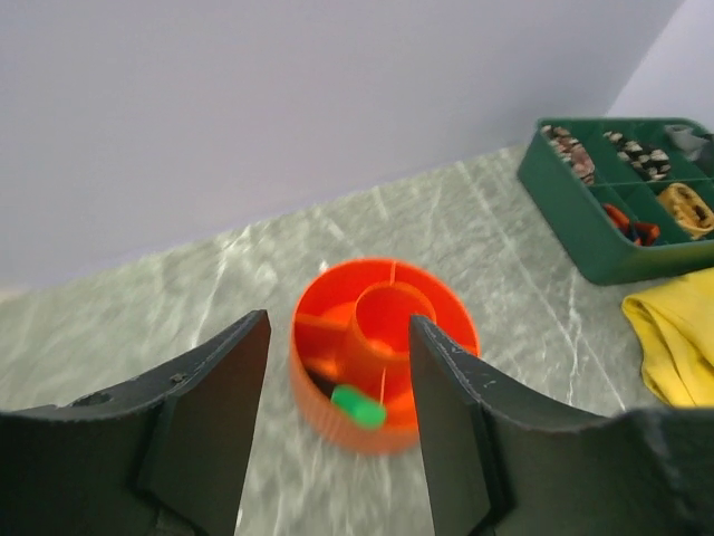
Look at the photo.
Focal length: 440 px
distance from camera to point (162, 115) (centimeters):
36.5
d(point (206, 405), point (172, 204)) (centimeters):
38.8
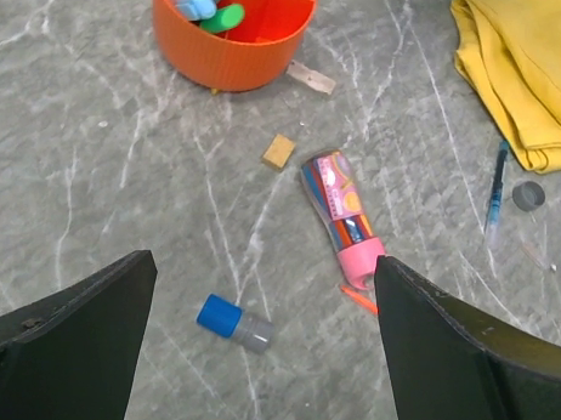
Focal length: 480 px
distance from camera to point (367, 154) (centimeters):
51.3
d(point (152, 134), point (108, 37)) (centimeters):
11.7
